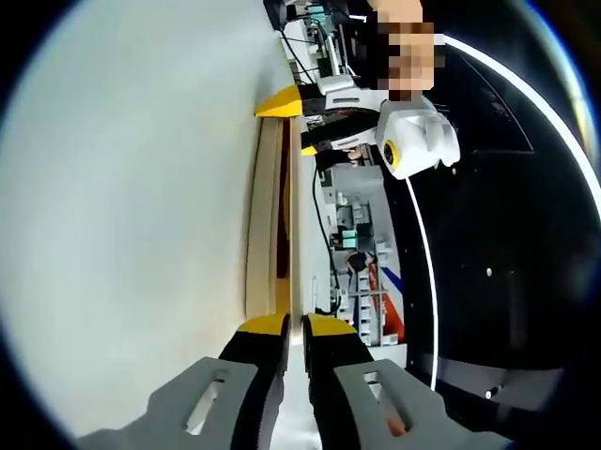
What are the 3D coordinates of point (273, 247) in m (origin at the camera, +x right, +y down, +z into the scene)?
(-0.018, 0.017, 0.144)

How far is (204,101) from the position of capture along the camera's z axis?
0.309 ft

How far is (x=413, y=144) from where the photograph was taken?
14.2 centimetres

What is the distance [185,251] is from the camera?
83 mm

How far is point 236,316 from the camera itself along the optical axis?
120mm

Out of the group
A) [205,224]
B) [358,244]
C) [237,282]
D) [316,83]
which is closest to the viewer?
[205,224]

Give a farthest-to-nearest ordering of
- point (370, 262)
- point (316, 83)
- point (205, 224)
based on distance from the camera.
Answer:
1. point (370, 262)
2. point (316, 83)
3. point (205, 224)

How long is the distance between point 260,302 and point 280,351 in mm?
69

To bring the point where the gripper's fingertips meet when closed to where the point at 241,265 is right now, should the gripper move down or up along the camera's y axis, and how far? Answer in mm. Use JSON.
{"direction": "up", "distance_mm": 25}

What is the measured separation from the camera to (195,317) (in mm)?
83

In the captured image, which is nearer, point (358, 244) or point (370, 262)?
point (358, 244)

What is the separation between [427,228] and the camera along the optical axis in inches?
135.70

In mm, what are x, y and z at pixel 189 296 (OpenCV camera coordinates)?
(-53, 35, 81)

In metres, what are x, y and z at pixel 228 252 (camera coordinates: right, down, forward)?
(-0.045, 0.018, 0.122)

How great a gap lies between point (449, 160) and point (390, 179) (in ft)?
17.985

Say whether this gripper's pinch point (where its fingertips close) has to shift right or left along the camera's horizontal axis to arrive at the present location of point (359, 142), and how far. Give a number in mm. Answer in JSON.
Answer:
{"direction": "right", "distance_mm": 65}

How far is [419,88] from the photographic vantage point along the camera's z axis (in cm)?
13.7

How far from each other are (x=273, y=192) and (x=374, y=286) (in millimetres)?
4970

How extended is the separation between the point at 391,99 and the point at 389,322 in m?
4.992

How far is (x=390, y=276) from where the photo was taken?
449.9 cm

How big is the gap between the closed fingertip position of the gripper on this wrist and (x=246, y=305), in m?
0.051

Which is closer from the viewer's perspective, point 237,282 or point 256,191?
point 237,282

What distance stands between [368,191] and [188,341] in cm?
561.3

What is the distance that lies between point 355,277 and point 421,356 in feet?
8.771

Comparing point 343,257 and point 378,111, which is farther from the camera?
point 343,257

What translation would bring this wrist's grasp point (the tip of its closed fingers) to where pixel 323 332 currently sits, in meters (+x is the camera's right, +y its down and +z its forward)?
(0.001, -0.004, -0.045)

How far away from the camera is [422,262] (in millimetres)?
3775
